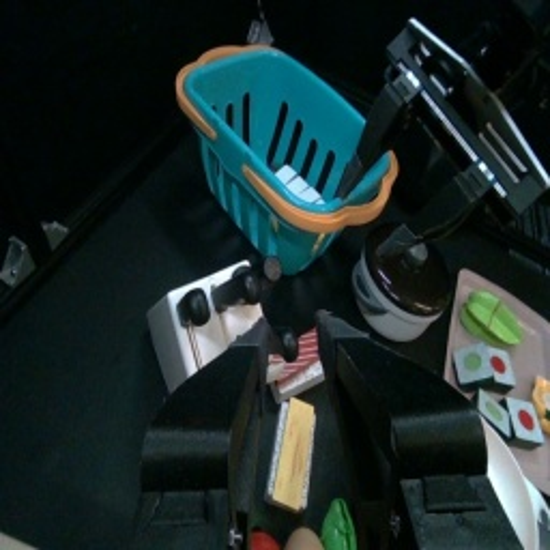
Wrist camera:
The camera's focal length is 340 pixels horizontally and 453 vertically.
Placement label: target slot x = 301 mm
### In this image, is pixel column 147, row 484 over 12 centimetres away from the camera? Reply YES or NO.
NO

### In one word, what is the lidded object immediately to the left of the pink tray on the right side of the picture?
Pot

### Give me the depth of the teal basket at pixel column 286, row 129.
51.0 centimetres

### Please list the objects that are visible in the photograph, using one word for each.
Basket, pot, tray, gripper, blocks

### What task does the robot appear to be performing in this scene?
The gripper appears to be handling toy food and kitchen items on a dark surface.

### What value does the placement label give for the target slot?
301 mm

